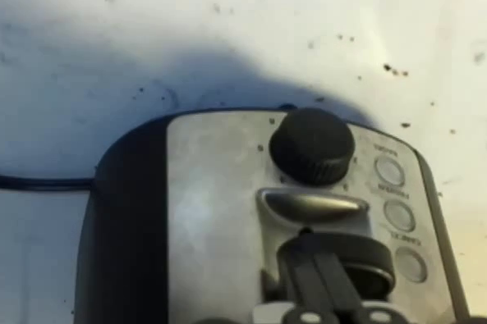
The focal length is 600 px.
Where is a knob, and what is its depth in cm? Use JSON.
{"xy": [313, 142], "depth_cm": 20.0}
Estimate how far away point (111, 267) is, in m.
0.208
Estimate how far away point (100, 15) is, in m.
0.211
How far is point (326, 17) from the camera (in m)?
0.213
